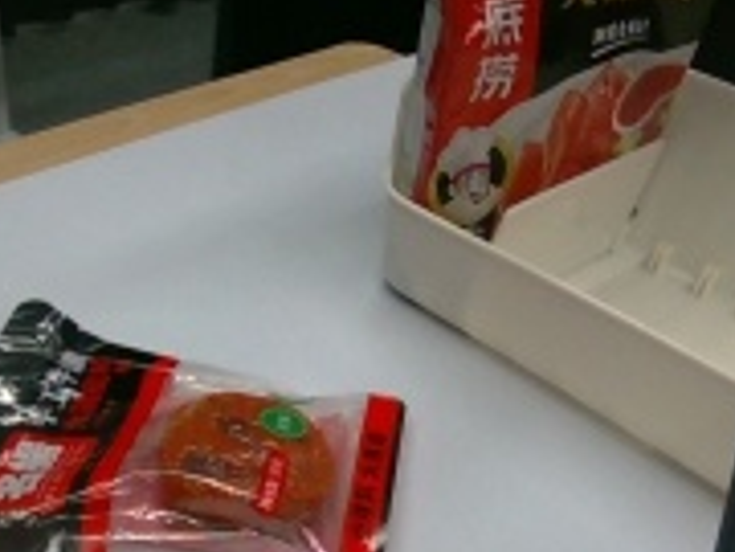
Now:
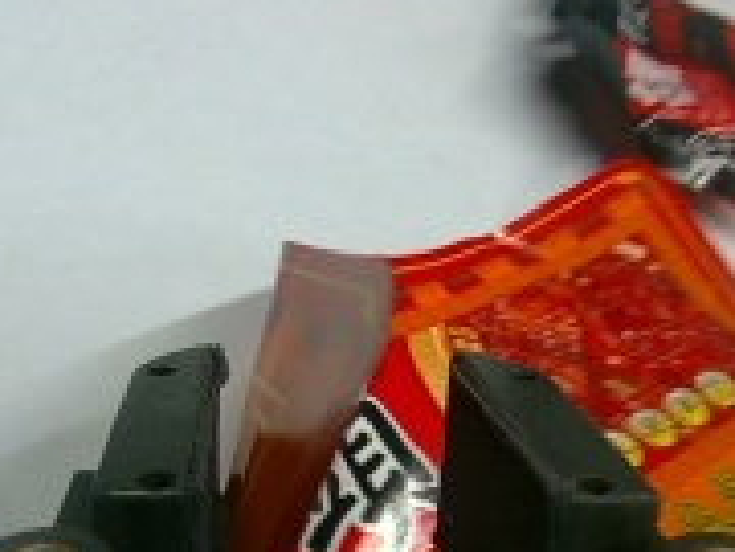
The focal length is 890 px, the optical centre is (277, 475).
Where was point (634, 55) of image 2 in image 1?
[26, 441]
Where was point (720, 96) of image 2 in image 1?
[72, 468]
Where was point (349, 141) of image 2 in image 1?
out of view
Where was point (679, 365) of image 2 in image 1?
out of view
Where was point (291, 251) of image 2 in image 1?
out of view
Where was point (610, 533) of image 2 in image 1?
on the gripper
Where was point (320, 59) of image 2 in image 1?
out of view
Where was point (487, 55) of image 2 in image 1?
out of view
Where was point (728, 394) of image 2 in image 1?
out of view
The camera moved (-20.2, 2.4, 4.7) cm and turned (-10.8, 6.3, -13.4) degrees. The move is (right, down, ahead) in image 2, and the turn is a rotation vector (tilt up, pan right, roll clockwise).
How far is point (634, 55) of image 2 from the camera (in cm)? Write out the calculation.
In image 1: (26, 441)
Lens distortion: small
Without the rotation = (26, 441) rotated by (10.8, -6.3, 13.4) degrees = (-57, 192)
Shift in x = -57 − 634 = -691 px
Pixels from centre = -57 − 277 = -334 px
Depth = (focal length × move right − pixels from centre × move ahead) ÷ shift = (890 × (-20.2) − (-334) × 4.7) ÷ (-691) = (-17978 − (-1569.8)) ÷ (-691) = -16408.2 ÷ (-691) = 23.7 cm
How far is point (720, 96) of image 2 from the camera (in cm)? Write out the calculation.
In image 1: (72, 468)
Lens distortion: small
Without the rotation = (72, 468) rotated by (10.8, -6.3, 13.4) degrees = (-12, 234)
Shift in x = -12 − 720 = -732 px
Pixels from centre = -12 − 277 = -289 px
Depth = (focal length × move right − pixels from centre × move ahead) ÷ shift = (890 × (-20.2) − (-289) × 4.7) ÷ (-732) = (-17978 − (-1358.3)) ÷ (-732) = -16619.7 ÷ (-732) = 22.7 cm
